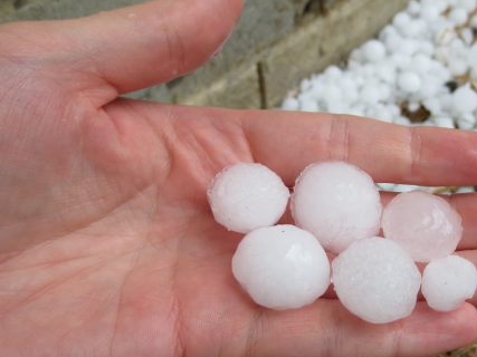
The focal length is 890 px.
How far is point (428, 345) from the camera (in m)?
0.224
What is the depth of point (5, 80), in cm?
21.3
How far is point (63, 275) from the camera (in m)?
0.218
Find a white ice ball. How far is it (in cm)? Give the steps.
Pixel: (282, 267)
Opposite edges: (235, 254), (328, 280)
Size in pixels = sqrt((328 - 235)**2 + (280 - 254)**2) = 97 px
True size ~ 2.4 cm
Distance = focal length * true size / size in pixels = 890 * 2.4 / 97 = 22.0 cm
